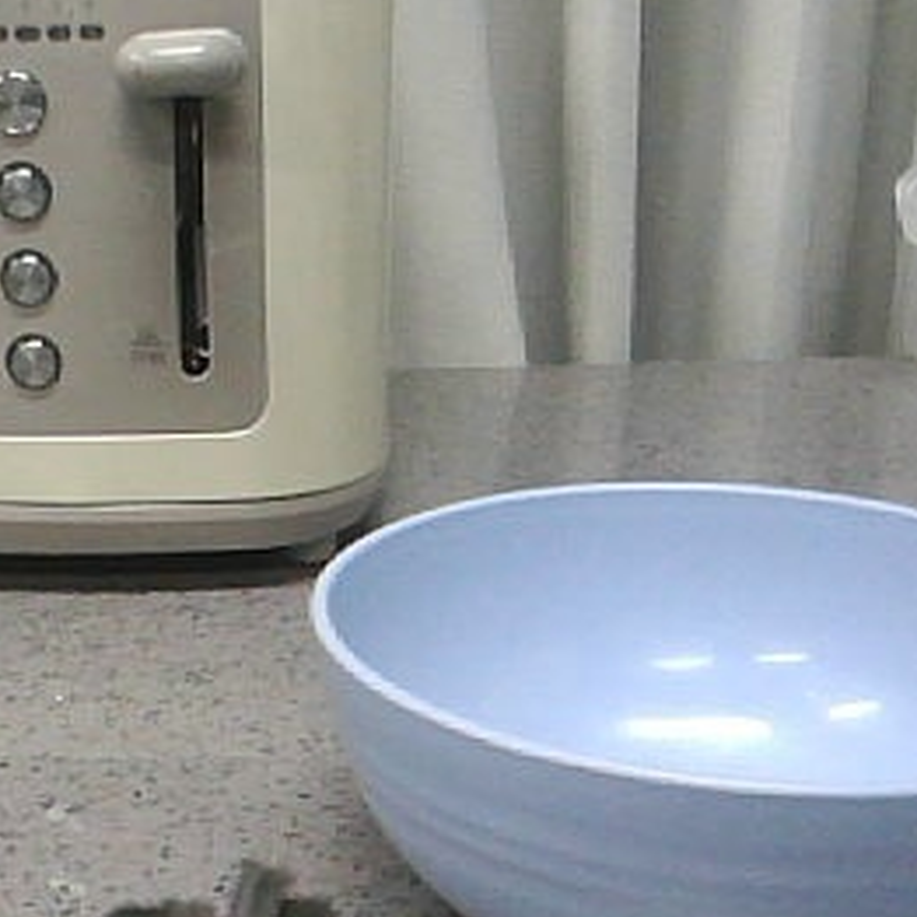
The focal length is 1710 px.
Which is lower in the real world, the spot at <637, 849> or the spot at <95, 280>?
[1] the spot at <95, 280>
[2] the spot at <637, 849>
[2]
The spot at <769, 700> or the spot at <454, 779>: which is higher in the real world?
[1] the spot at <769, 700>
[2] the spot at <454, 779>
[2]
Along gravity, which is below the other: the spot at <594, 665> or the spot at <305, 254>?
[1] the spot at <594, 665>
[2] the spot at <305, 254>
[1]
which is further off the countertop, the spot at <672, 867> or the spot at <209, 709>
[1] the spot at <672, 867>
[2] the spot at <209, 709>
[1]
